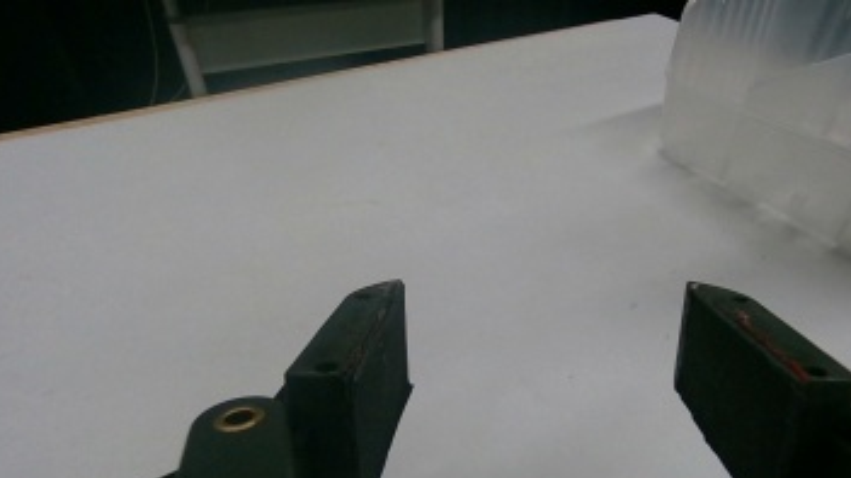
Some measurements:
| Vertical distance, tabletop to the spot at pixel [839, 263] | 0.0 centimeters |
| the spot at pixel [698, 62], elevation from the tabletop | 5.3 centimeters |
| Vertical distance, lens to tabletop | 17.2 centimeters |
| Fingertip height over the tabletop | 8.9 centimeters |
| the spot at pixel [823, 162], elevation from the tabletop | 4.5 centimeters |
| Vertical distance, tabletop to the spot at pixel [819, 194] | 2.8 centimeters |
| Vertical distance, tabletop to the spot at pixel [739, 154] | 2.8 centimeters |
